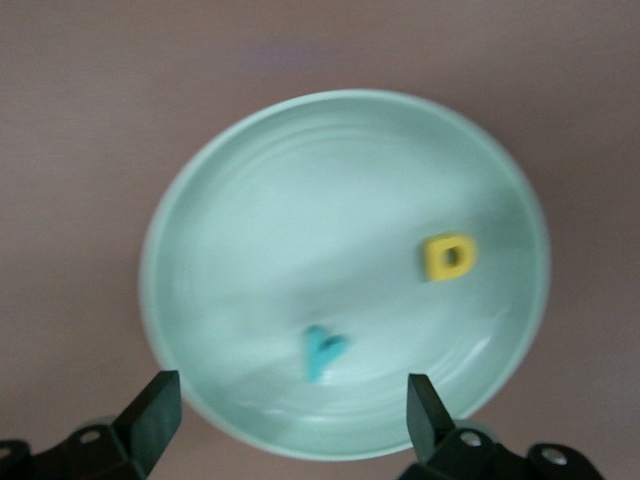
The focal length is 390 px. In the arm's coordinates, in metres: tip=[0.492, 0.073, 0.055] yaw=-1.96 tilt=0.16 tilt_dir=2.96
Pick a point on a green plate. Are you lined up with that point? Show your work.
Green plate: at (294, 304)
Where the gripper would land: (298, 322)
Gap right in the image ≈ -0.002 m
Gap up in the image ≈ 0.011 m
Image right, in the arm's axes = (cos(yaw), sin(yaw)) = (cos(-1.96), sin(-1.96)) = (-0.379, -0.925)
Image up, in the arm's axes = (-sin(yaw), cos(yaw)) = (0.925, -0.379)
Move = gap right × image right + gap up × image up = -0.002 × (-0.379, -0.925) + 0.011 × (0.925, -0.379) = (0.011, -0.002) m
Goal = tip + move = (0.492, 0.073) + (0.011, -0.002) = (0.503, 0.071) m
Length of the move = √(0.011² + (-0.002)²) = 0.011 m
Lined up (within 0.02 m)? 0.011 < 0.02, so yes
